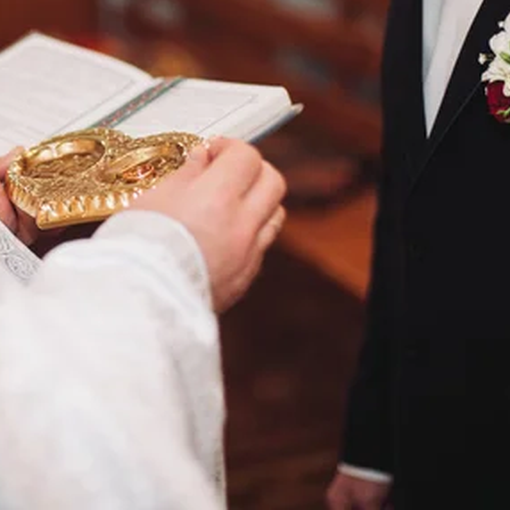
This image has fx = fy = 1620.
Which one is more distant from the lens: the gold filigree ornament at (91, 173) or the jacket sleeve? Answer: jacket sleeve
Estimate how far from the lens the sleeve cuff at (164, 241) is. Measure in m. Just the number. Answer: 1.07
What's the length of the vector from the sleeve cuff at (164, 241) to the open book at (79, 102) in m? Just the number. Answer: 0.33
